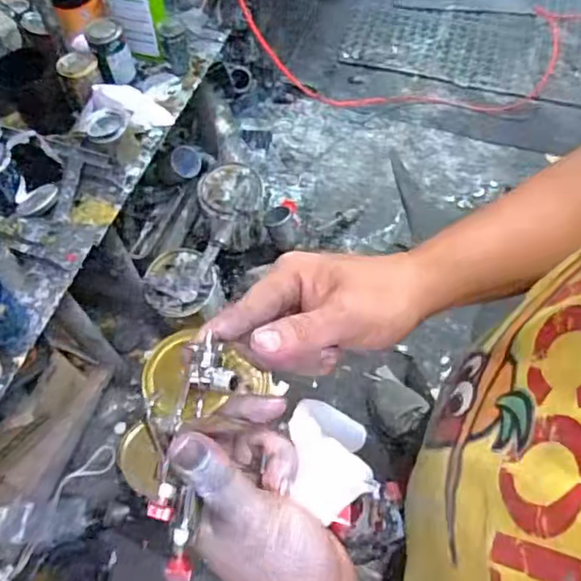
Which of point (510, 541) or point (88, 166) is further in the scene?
point (88, 166)

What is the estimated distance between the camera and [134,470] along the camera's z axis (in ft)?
3.790

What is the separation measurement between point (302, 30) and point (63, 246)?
1.241 m

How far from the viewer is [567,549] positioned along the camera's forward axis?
0.254 metres

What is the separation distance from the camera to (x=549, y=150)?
171.9 centimetres

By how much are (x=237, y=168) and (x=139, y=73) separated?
384 millimetres

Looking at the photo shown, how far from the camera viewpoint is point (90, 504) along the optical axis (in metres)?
1.291

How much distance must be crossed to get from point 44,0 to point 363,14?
122.1cm

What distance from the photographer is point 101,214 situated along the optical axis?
102.9 cm

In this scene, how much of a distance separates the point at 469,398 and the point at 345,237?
4.080 feet

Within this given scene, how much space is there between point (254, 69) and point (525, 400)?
1.492 m

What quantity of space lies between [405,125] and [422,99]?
0.118 metres

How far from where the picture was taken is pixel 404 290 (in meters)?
0.363

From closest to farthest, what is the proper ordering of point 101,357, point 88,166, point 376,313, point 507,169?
point 376,313, point 88,166, point 101,357, point 507,169

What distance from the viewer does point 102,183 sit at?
1.019m

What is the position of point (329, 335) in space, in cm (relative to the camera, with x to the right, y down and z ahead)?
(2.1, 2.3, 34.4)

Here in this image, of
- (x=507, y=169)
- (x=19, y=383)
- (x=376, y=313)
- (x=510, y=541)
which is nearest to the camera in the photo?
(x=510, y=541)

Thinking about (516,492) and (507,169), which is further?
(507,169)

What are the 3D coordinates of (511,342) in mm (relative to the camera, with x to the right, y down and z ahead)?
(126, 27, 352)

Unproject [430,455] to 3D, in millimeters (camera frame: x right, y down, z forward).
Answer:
(86, 100, 389)

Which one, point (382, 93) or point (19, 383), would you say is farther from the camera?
point (382, 93)

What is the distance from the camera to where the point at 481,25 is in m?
1.967

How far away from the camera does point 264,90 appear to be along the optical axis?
1.731 meters
